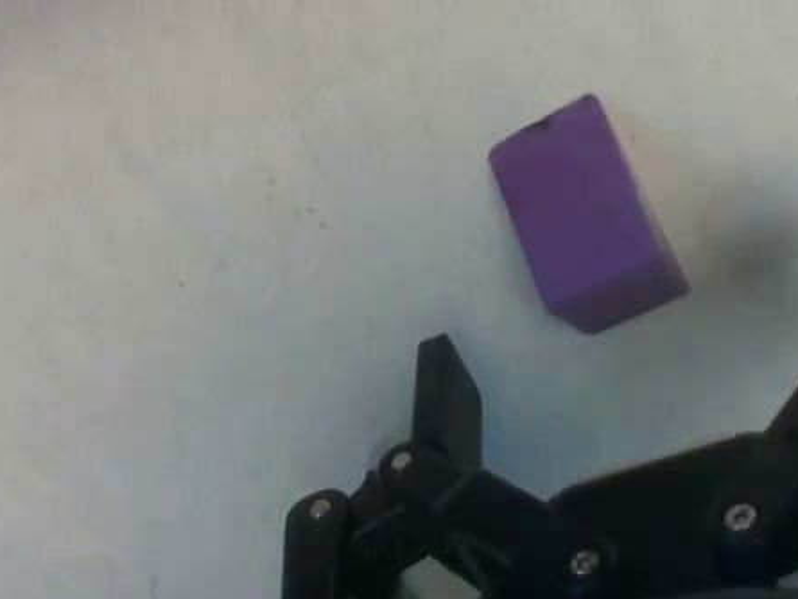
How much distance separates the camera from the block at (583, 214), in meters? 0.25 meters
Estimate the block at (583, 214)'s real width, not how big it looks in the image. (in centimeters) 3 centimeters
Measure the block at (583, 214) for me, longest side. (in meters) 0.05 meters
